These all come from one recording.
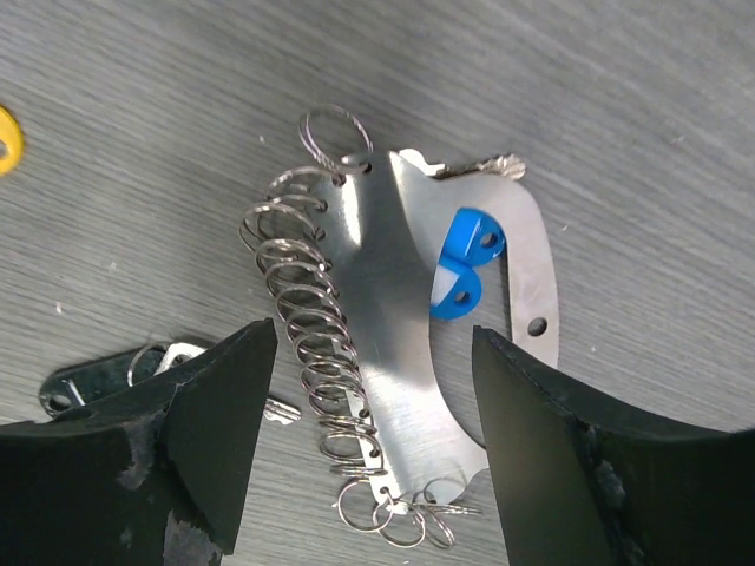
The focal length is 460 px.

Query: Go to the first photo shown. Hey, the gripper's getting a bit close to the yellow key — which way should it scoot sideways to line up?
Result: left
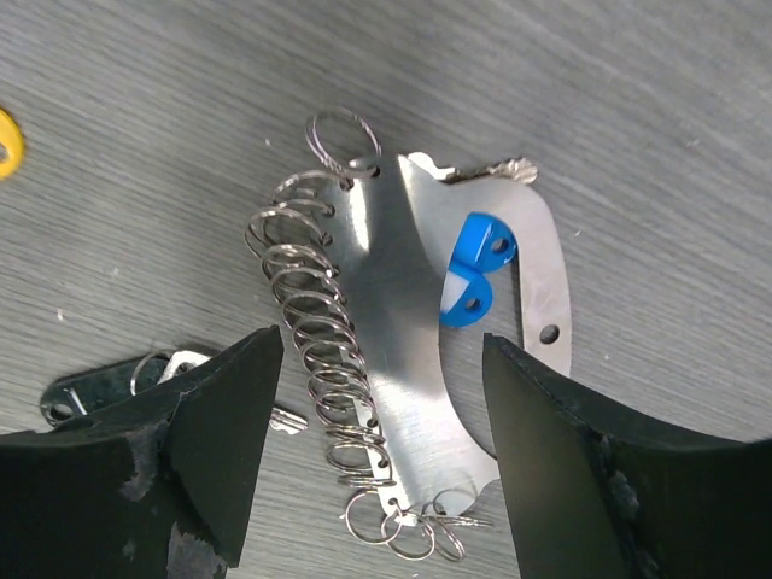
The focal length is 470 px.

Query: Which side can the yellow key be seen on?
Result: left
